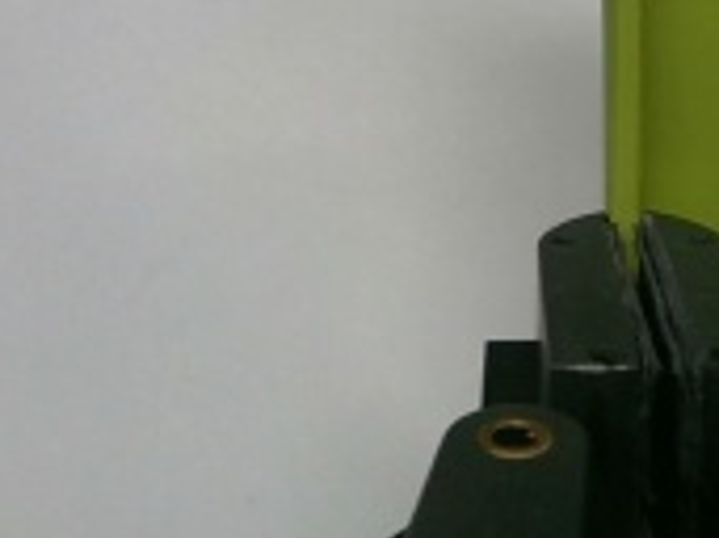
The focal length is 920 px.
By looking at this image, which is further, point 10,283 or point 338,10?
point 338,10

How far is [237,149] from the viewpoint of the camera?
0.22 metres

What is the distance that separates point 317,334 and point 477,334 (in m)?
0.03

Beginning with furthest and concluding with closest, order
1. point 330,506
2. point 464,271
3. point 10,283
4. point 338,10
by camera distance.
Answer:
point 338,10 > point 10,283 > point 464,271 > point 330,506

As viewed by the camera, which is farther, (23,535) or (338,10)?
(338,10)

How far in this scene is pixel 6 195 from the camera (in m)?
0.23

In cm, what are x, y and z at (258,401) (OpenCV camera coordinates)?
(-1.8, 2.5, 18.0)

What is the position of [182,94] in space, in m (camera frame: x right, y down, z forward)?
(-0.042, -0.043, 0.238)

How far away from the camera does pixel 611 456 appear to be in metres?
0.07

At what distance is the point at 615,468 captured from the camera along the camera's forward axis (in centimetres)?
7.0

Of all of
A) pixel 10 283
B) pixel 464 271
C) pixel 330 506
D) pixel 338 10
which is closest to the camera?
pixel 330 506

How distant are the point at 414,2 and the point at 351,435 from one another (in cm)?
12.4

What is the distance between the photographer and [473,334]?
177 millimetres

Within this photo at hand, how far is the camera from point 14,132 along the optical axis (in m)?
0.24

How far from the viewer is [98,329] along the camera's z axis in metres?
0.20

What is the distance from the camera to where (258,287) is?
0.20m

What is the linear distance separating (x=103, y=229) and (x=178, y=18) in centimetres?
7.2

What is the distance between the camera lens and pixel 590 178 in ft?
0.64

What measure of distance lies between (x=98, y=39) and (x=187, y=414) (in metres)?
0.12

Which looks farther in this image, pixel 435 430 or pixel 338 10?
pixel 338 10

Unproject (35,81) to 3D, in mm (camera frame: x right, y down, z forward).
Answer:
(-80, -48, 252)

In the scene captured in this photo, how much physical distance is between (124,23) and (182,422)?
128 millimetres

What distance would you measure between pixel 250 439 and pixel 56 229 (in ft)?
0.25
